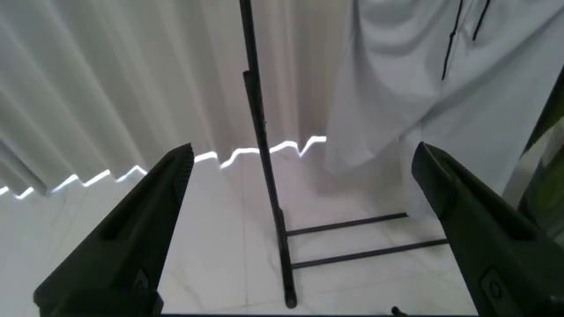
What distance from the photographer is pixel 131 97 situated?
4.130 ft

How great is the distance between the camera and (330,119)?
0.912m

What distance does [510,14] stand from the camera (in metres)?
0.476

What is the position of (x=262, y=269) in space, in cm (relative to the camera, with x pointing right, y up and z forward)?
(-6.6, -40.9, 106.9)

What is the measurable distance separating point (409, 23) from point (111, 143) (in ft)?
4.496

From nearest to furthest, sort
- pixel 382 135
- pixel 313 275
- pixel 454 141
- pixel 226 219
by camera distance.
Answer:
pixel 454 141 < pixel 382 135 < pixel 313 275 < pixel 226 219

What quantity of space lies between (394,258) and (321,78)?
0.830 metres

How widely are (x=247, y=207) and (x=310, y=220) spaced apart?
295 millimetres

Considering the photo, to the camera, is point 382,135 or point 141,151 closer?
point 382,135

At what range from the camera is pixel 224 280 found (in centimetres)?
104.6

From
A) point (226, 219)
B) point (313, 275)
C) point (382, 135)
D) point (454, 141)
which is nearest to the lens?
point (454, 141)

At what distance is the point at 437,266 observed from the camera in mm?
1022

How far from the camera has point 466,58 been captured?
555mm

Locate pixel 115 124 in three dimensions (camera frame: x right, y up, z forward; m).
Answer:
(-0.775, 0.169, 1.329)

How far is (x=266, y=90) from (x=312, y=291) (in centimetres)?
87.1

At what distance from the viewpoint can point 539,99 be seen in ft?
1.729

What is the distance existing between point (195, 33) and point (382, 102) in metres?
0.779

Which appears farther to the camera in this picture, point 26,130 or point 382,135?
point 26,130

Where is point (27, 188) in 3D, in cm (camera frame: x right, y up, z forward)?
(-129.0, -14.6, 143.7)

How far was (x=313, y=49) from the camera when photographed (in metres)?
1.226

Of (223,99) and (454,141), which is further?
(223,99)

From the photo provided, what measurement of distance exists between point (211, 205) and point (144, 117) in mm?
524

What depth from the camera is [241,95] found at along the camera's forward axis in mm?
1343
